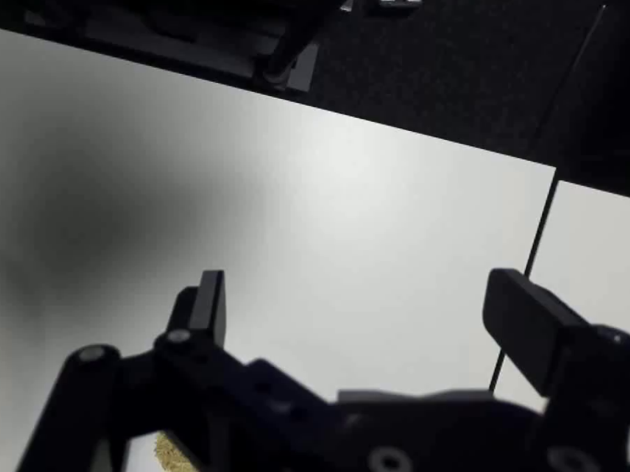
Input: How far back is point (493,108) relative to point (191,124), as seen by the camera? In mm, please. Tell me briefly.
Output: by 896 mm
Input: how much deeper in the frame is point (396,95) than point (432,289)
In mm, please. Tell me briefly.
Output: It's 769 mm deeper.
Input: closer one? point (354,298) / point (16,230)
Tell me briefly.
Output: That's point (16,230).
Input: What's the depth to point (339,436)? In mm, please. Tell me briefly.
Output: Somewhere near 81 mm.
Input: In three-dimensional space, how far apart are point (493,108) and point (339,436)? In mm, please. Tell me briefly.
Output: Estimated: 1342 mm.
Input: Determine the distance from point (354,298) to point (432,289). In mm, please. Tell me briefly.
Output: I'd say 74 mm.
